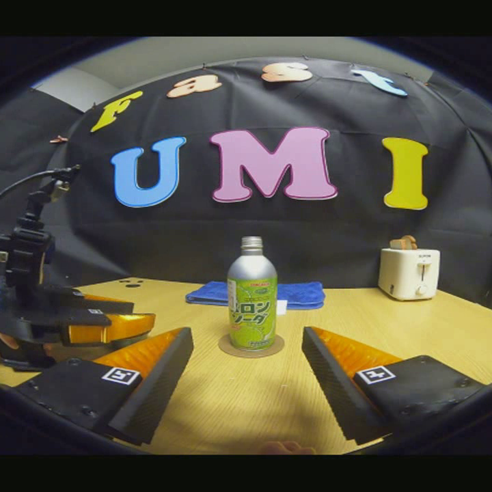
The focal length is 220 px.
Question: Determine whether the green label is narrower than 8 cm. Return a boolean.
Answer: True

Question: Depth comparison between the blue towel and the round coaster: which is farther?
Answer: blue towel

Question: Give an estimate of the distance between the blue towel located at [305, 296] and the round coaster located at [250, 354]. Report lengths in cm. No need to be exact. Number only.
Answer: 26

